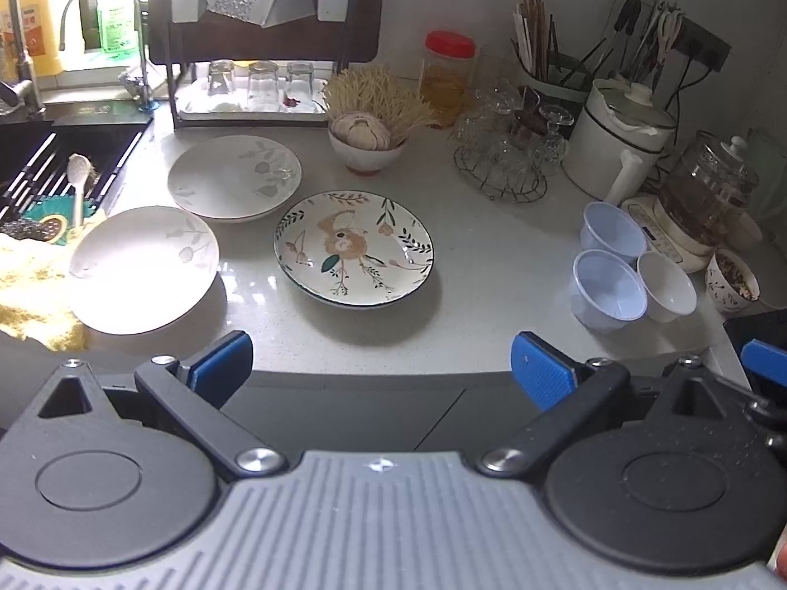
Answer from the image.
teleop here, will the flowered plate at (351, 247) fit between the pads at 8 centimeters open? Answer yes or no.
No
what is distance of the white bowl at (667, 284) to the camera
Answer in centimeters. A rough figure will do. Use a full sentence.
The distance from the camera to the white bowl at (667, 284) is 55 centimeters.
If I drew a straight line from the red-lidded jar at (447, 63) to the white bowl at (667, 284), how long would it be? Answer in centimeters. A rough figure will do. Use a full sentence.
As the crow flies, the red-lidded jar at (447, 63) to the white bowl at (667, 284) is 53 centimeters.
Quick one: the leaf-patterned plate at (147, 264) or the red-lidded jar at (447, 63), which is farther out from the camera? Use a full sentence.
Seen from the camera, of the red-lidded jar at (447, 63) and the leaf-patterned plate at (147, 264) the further one is the red-lidded jar.
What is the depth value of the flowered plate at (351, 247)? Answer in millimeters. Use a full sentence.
The flowered plate at (351, 247) lies at roughly 509 millimeters from the camera.
